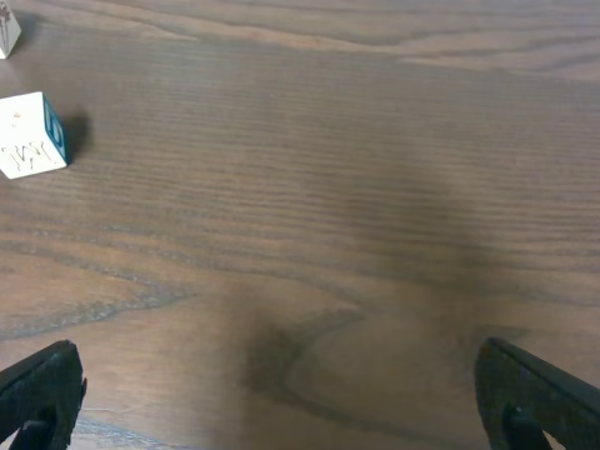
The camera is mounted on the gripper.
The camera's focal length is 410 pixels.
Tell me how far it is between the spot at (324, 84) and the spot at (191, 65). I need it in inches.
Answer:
~3.4 in
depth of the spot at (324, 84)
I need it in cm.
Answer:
That's 26.2 cm.
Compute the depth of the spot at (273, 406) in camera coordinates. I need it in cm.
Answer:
The depth is 16.8 cm.
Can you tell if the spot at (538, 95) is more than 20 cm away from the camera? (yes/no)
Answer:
Yes
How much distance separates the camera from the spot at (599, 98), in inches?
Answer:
That's 11.1 in.
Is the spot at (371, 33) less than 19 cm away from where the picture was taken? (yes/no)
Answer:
No
